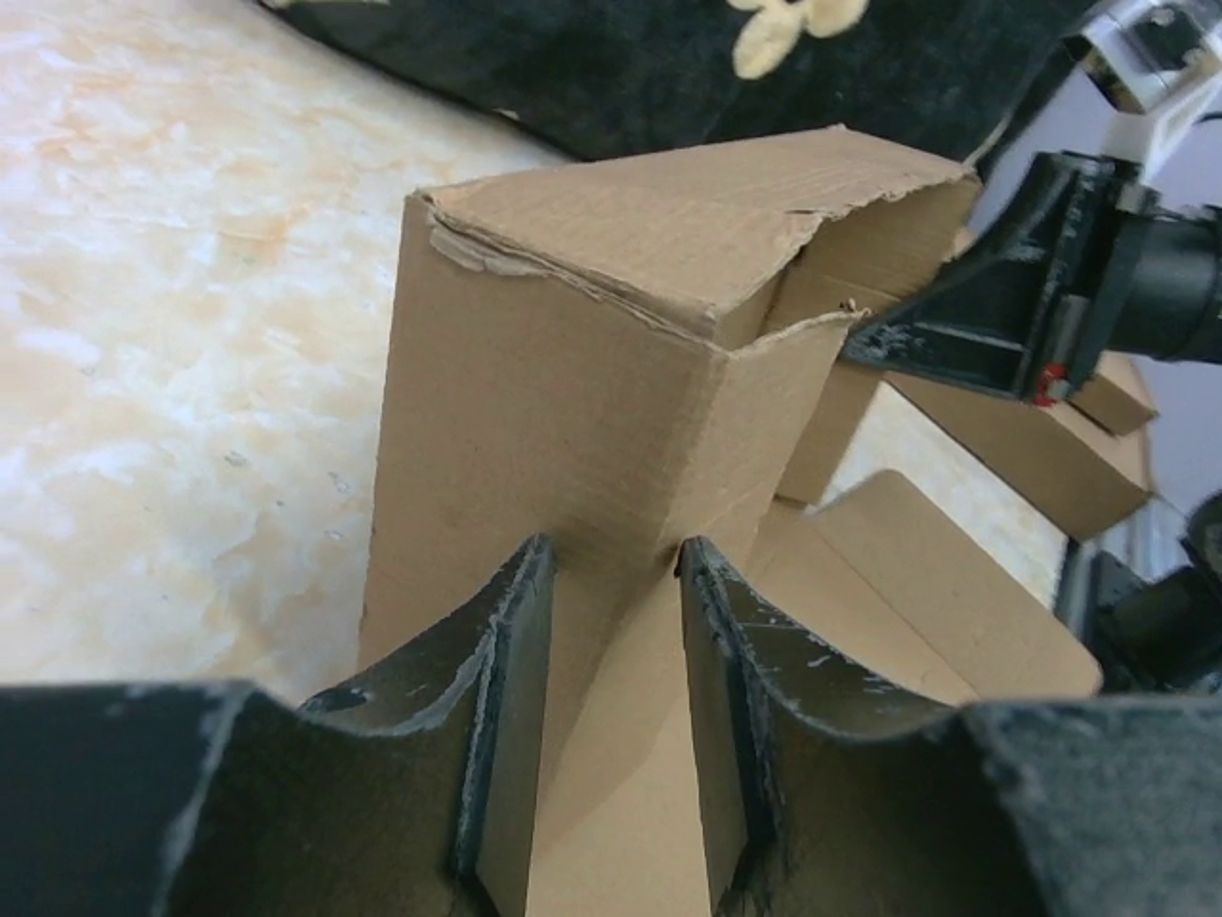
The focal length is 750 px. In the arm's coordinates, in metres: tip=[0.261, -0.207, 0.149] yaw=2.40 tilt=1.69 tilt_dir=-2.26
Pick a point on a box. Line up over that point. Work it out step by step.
Box: at (881, 574)
Spot straight below the gripper: (625, 555)
Gap right in the image ≈ 0.204 m
Gap up in the image ≈ 0.154 m (as if seen from straight overhead; perspective puts the point's pixel below the landing spot)
Image right, in the arm's axes = (cos(yaw), sin(yaw)) = (cos(2.40), sin(2.40)) = (-0.737, 0.675)
Image up, in the arm's axes = (-sin(yaw), cos(yaw)) = (-0.675, -0.737)
Move = gap right × image right + gap up × image up = 0.204 × (-0.737, 0.675) + 0.154 × (-0.675, -0.737) = (-0.254, 0.024) m
Target = tip + move = (0.261, -0.207) + (-0.254, 0.024) = (0.007, -0.183) m
Distance to move = √((-0.254)² + 0.024²) = 0.255 m
Lined up before moving (within 0.02 m)? 0.255 ≥ 0.02, so no
